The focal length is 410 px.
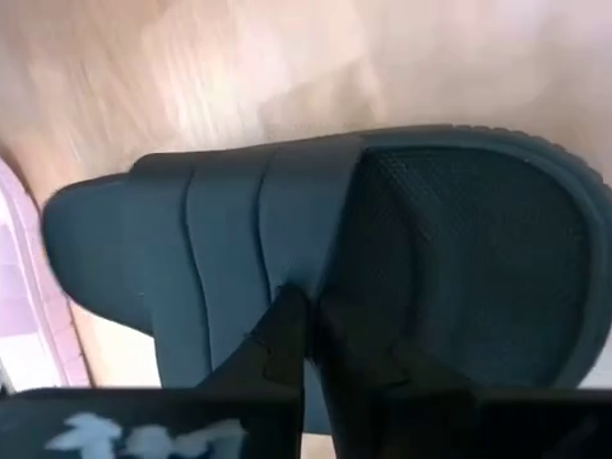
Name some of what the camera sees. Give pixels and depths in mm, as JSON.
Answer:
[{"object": "textured footbed", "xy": [471, 242], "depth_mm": 122}]

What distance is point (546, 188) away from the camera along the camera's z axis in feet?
0.369

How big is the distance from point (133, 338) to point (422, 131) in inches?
8.35

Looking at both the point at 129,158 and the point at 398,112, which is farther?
the point at 129,158

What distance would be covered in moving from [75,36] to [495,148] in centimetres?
19.4

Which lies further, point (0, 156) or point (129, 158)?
point (0, 156)

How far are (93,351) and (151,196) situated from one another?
0.203 m

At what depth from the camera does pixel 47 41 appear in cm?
20.3

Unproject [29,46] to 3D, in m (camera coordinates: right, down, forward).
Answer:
(-0.150, -0.100, 0.211)

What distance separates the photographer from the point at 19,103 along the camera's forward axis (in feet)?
0.760

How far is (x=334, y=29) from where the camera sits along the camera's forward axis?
0.134 m

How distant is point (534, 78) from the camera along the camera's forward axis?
0.375ft

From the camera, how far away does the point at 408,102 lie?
0.429 feet

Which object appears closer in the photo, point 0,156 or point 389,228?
point 389,228

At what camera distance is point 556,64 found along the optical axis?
0.111m

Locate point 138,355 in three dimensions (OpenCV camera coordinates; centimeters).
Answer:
(-10.6, 8.0, 25.2)

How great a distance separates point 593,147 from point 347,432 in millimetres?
96

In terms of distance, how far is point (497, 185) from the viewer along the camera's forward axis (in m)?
0.117
